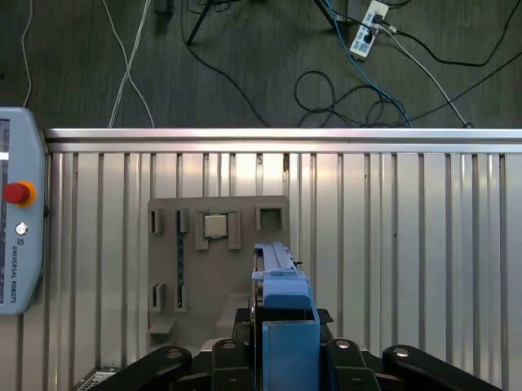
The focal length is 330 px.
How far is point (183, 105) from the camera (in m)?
1.344
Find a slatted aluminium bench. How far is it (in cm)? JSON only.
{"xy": [408, 245], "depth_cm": 47.7}
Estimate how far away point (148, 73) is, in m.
1.353
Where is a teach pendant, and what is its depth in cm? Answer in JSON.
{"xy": [16, 221], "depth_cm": 45.2}
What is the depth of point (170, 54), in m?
1.352
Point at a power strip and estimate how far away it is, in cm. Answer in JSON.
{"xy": [369, 19], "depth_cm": 129.8}
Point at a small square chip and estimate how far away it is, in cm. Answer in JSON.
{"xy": [214, 226], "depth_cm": 46.3}
